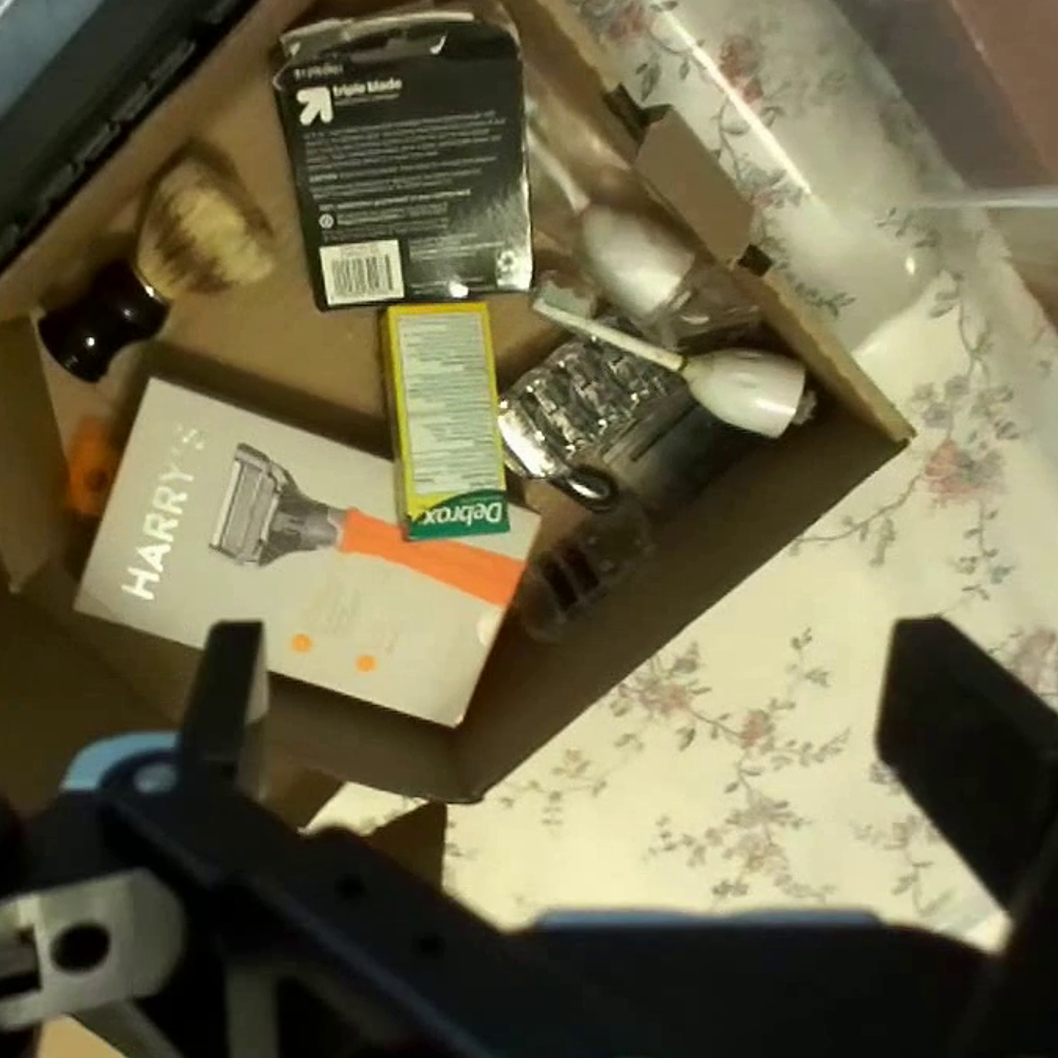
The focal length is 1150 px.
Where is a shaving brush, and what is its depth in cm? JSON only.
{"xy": [186, 242], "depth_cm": 47.6}
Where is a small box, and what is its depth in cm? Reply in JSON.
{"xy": [451, 413], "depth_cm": 50.1}
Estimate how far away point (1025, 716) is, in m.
0.13
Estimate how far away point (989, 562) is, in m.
0.58
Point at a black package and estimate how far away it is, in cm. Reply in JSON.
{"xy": [407, 164], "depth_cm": 47.6}
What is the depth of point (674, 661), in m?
0.60
